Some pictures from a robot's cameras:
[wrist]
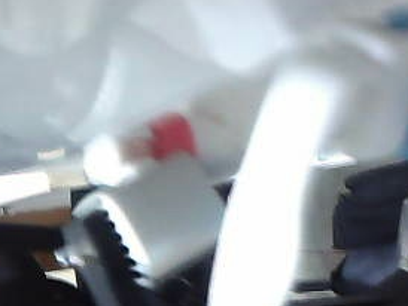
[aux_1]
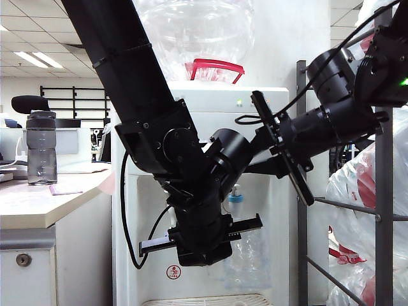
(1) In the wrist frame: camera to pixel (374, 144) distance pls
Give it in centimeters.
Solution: About 11.1 centimetres.
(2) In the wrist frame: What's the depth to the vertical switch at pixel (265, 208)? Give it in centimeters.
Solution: About 11.1 centimetres.
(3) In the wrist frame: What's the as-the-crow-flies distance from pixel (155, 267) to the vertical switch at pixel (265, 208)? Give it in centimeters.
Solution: About 3.8 centimetres.
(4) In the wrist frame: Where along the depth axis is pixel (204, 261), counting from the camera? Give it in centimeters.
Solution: About 14.8 centimetres.
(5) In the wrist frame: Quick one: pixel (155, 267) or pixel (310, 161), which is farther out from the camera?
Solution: Pixel (155, 267).
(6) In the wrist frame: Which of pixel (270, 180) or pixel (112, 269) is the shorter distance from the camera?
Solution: Pixel (270, 180).
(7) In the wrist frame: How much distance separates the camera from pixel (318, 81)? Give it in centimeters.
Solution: About 10.3 centimetres.
